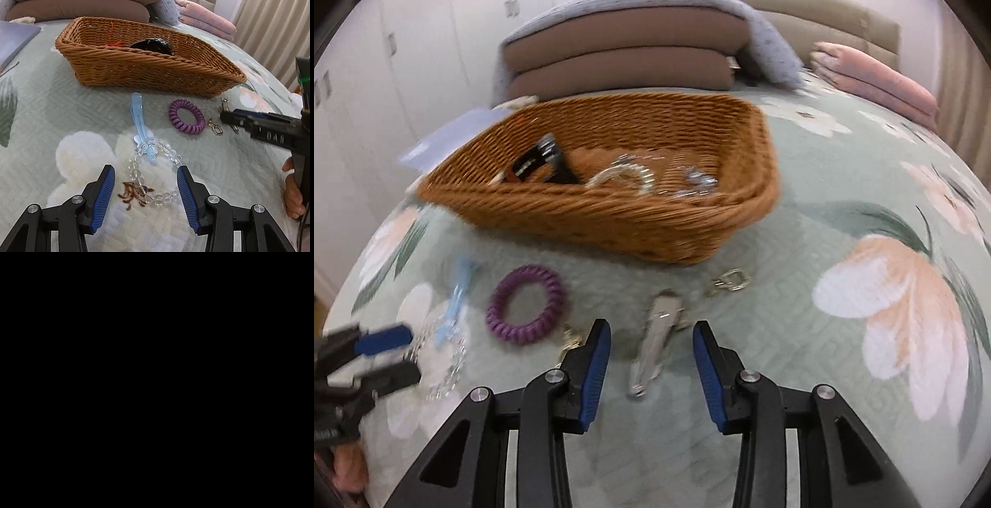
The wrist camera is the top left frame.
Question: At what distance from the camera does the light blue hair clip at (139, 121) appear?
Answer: 0.166 m

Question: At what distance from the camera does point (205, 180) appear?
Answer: 0.149 m

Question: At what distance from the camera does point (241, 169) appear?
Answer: 0.171 m

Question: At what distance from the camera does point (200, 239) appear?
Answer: 0.104 m

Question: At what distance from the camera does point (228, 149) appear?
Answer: 0.189 m

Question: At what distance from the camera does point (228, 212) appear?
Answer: 0.064 m

